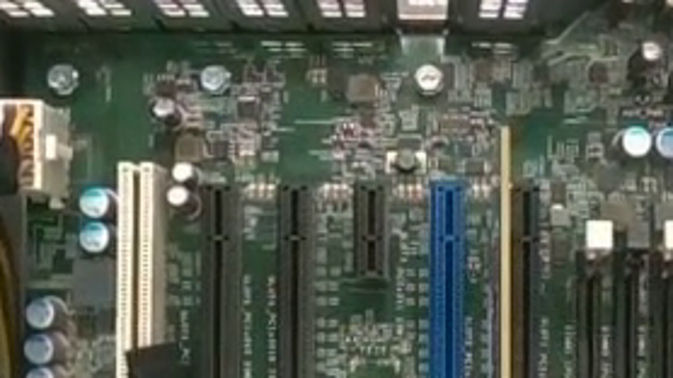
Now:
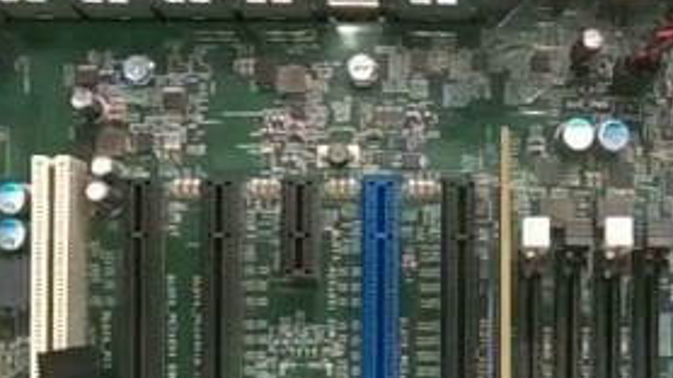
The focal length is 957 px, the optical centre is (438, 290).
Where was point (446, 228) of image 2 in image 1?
[512, 231]
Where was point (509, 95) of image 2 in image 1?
[568, 104]
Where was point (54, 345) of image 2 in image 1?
[139, 343]
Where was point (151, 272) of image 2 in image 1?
[230, 273]
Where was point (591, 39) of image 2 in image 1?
[650, 52]
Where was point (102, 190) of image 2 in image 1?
[184, 195]
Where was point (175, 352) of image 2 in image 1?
[250, 350]
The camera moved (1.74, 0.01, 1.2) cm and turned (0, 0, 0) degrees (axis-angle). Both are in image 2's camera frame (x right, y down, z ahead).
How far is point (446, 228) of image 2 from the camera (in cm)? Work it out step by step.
Same point in image 1: (512, 231)
Lens distortion: small
With the camera's turn undone = (512, 231) rotated by (0, 0, 0) degrees = (512, 231)
Shift in x = 512 − 446 = 66 px
Pixels from centre = 512 − 438 = 74 px
Depth = (focal length × move right − pixels from centre × move ahead) ÷ shift = (957 × 1.74 − 74 × 1.2) ÷ 66 = (1665.18 − 88.8) ÷ 66 = 1576.38 ÷ 66 = 23.9 cm
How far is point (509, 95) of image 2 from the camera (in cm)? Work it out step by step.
Same point in image 1: (568, 104)
Lens distortion: small
With the camera's turn undone = (568, 104) rotated by (0, 0, 0) degrees = (568, 104)
Shift in x = 568 − 509 = 59 px
Pixels from centre = 568 − 438 = 130 px
Depth = (focal length × move right − pixels from centre × move ahead) ÷ shift = (957 × 1.74 − 130 × 1.2) ÷ 59 = (1665.18 − 156) ÷ 59 = 1509.18 ÷ 59 = 25.6 cm
